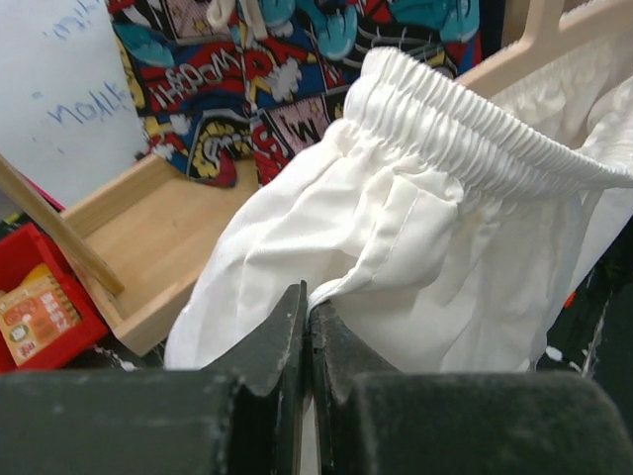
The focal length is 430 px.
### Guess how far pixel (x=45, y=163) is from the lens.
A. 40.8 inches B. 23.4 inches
B.

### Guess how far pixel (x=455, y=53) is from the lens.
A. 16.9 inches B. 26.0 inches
A.

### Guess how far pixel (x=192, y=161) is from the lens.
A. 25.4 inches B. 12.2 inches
A.

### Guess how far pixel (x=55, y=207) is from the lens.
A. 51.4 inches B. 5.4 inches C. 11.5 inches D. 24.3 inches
D.

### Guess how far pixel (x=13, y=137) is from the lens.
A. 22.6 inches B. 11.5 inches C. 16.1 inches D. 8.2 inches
A.

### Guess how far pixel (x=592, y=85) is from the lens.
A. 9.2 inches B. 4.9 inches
A.

